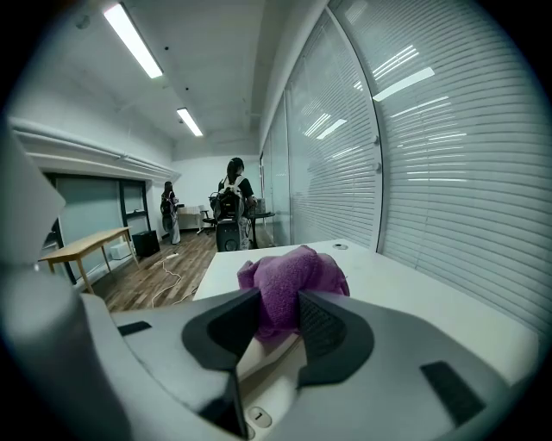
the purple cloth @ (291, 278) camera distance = 3.9 in
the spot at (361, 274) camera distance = 12.4 in
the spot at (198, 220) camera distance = 146.7 in
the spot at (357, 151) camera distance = 19.0 in
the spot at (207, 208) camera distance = 155.3 in
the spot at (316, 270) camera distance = 4.2 in
